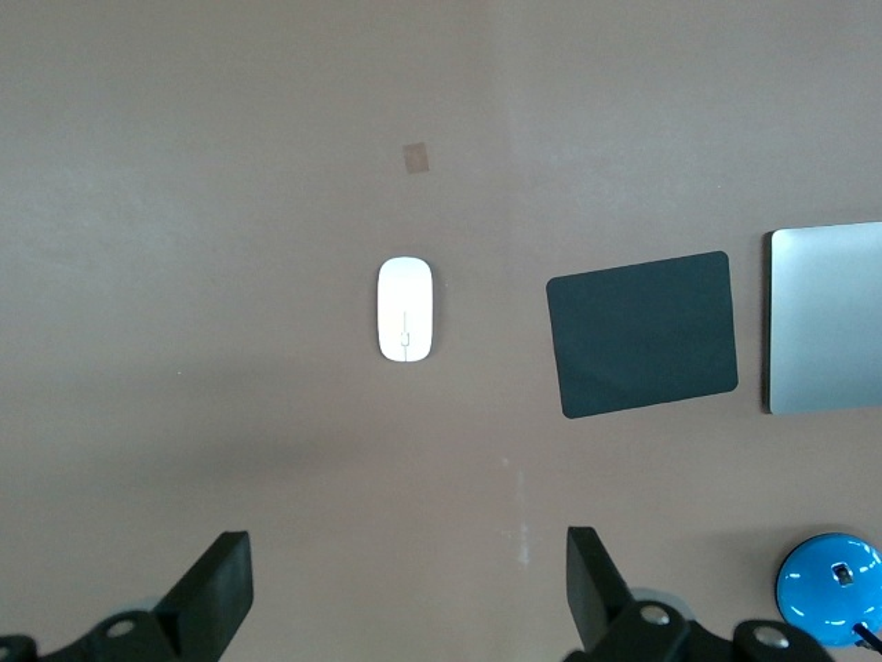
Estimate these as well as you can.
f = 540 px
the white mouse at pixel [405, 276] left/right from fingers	Left 0.032 m
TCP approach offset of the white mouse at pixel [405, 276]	0.408 m
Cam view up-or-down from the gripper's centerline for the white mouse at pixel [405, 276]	Up
